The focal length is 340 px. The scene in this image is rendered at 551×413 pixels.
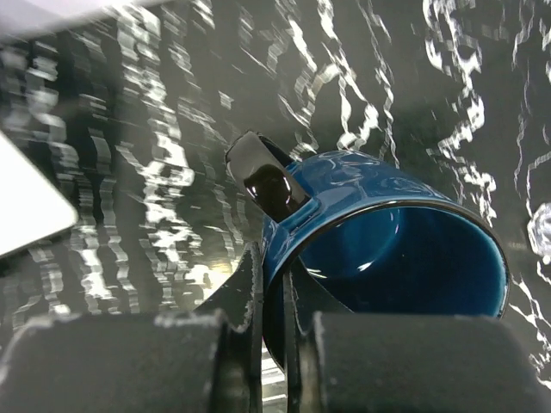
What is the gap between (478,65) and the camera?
342mm

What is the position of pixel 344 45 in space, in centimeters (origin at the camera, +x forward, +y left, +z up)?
(35.6, -7.0, 17.6)

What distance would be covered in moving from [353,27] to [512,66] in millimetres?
166

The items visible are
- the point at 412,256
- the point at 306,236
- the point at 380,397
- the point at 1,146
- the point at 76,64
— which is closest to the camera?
the point at 380,397

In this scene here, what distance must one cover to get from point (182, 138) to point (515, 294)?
39.3cm

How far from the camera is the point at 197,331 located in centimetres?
4.0

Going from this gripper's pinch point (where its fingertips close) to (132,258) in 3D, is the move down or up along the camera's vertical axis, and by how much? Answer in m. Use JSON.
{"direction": "down", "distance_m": 0.037}

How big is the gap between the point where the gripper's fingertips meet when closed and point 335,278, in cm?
6.0

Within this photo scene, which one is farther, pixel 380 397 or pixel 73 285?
pixel 73 285

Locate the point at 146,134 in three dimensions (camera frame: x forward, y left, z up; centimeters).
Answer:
(38.4, 15.1, 8.6)

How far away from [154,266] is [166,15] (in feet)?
0.93

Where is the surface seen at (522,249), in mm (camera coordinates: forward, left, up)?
(344, -251, -41)

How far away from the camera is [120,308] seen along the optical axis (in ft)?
1.30

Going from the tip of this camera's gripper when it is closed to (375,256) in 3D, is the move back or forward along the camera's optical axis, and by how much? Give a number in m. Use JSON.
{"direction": "forward", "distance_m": 0.046}

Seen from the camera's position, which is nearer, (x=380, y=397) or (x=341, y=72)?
(x=380, y=397)

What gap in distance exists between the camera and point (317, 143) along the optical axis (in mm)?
363

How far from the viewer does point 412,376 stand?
3.0 cm

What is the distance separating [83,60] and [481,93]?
442 mm

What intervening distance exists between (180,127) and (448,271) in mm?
319

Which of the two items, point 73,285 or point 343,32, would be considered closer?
point 343,32

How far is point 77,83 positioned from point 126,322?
0.45m

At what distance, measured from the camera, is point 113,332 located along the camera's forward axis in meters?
0.03

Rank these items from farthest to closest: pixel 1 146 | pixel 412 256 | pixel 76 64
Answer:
pixel 76 64, pixel 1 146, pixel 412 256

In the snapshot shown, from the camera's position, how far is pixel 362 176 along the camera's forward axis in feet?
0.44

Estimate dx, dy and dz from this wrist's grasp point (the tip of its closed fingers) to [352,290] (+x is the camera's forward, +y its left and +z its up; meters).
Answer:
(0.040, -0.043, -0.026)

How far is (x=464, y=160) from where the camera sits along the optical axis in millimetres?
347

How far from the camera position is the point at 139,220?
0.39 m
